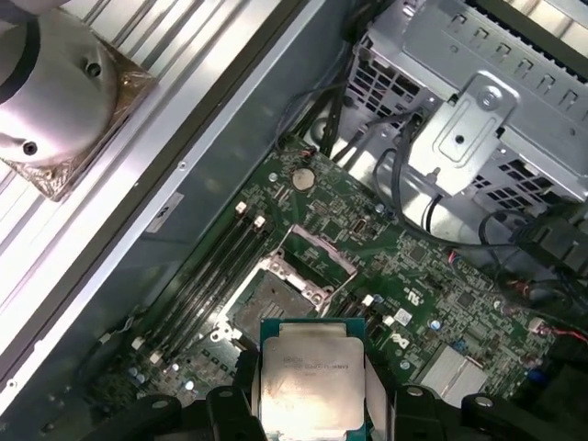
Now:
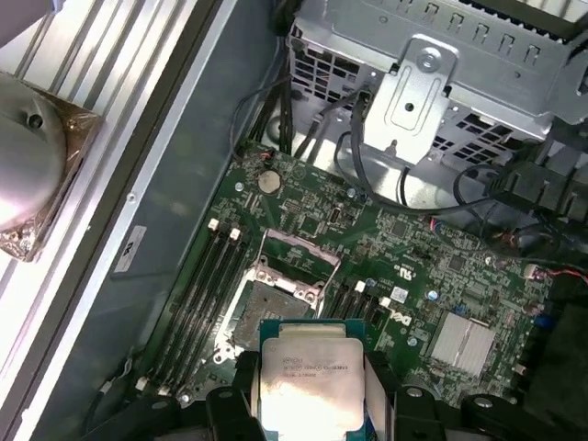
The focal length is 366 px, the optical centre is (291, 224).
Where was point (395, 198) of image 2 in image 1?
[420, 223]
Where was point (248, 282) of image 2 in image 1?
[260, 270]
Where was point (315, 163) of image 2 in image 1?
[350, 172]
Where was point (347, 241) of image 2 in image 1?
[365, 253]
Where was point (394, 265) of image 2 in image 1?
[404, 288]
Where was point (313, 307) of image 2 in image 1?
[318, 309]
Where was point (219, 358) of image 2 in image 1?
[215, 336]
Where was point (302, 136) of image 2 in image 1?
[344, 142]
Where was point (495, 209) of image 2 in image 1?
[515, 257]
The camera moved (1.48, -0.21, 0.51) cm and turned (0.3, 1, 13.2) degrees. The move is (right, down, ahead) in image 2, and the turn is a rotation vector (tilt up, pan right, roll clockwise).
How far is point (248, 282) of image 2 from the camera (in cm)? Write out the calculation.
Same point in image 1: (260, 270)
Lens distortion: small
Without the rotation = (260, 270) rotated by (-0.3, -1, -13.2) degrees = (265, 279)
Shift in x = 265 - 248 = 17 px
Pixels from centre = 265 - 291 = -26 px
Depth = (focal length * move right - pixels from centre * move ahead) / shift = (366 * 1.48 - (-26) * 0.51) / 17 = (541.68 - (-13.26)) / 17 = 554.94 / 17 = 32.6 cm
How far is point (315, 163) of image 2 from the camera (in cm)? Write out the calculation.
Same point in image 1: (350, 172)
Lens distortion: small
Without the rotation = (350, 172) rotated by (-0.3, -1, -13.2) degrees = (330, 163)
Shift in x = 330 - 315 = 15 px
Pixels from centre = 330 - 291 = 39 px
Depth = (focal length * move right - pixels from centre * move ahead) / shift = (366 * 1.48 - 39 * 0.51) / 15 = (541.68 - 19.89) / 15 = 521.79 / 15 = 34.8 cm
